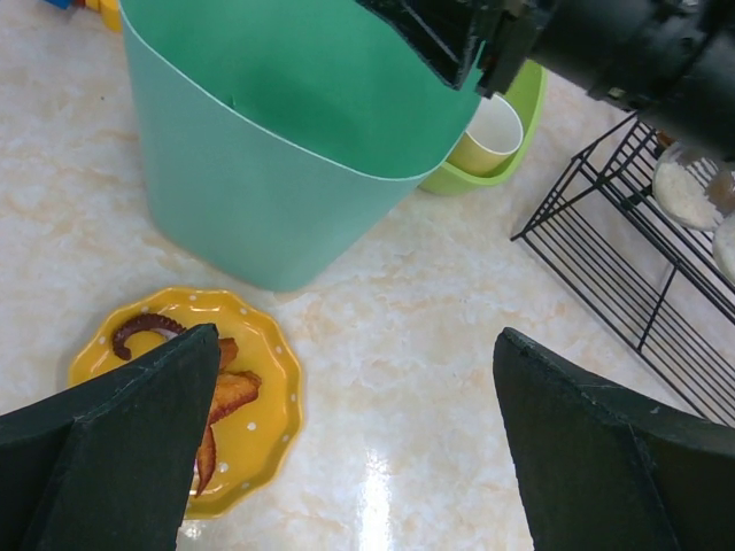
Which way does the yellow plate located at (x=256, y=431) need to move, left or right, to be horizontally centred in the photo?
right
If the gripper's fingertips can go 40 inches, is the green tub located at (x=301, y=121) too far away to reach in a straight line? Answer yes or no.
no
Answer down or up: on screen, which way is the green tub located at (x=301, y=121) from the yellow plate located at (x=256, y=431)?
up
